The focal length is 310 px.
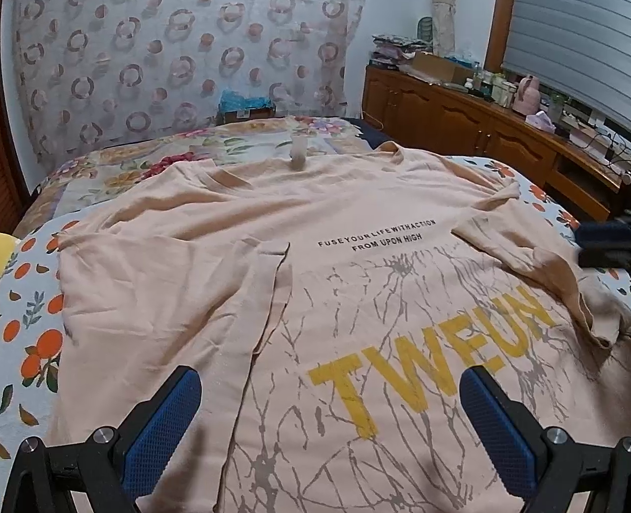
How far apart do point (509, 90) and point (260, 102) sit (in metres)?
1.446

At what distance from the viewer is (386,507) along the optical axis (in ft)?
0.327

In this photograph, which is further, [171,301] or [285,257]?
[285,257]

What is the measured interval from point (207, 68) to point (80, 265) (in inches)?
73.54

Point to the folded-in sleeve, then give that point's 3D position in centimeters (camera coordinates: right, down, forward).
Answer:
(236,349), at (-4.2, 4.8, 15.4)

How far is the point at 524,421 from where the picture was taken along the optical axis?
0.063 meters

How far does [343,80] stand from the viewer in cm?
191.5

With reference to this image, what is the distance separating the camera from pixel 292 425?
0.427 feet

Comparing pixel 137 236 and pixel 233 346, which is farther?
pixel 137 236

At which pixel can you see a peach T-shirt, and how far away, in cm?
[387, 273], 21.0 cm

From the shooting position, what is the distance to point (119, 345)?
14.1 cm

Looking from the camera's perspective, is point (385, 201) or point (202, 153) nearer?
point (385, 201)

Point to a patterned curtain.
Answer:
[175,37]

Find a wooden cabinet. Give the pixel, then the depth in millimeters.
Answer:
[482, 120], 1249 millimeters

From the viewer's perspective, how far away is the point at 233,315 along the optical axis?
17.1cm

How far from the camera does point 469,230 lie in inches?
9.99

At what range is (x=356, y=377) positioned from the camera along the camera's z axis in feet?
0.496

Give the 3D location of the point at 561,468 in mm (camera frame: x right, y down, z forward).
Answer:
(57, 48, 42)

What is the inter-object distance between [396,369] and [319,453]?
0.202 feet

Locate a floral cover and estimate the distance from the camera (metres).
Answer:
(145, 157), 0.997 metres

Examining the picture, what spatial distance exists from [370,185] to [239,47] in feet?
6.011

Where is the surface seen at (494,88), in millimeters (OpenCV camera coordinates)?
(1002, -996, 1378)
